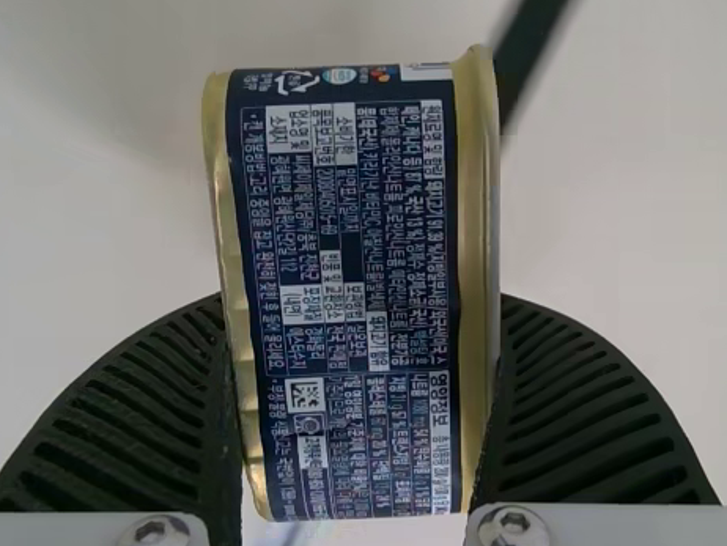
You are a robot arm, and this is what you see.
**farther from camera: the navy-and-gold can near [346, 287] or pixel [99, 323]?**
Pixel [99, 323].

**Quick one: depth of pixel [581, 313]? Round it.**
10 inches.

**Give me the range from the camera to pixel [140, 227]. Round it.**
7 inches.

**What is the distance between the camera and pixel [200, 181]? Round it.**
8 inches.

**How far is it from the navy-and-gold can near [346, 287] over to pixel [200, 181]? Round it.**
4 inches.

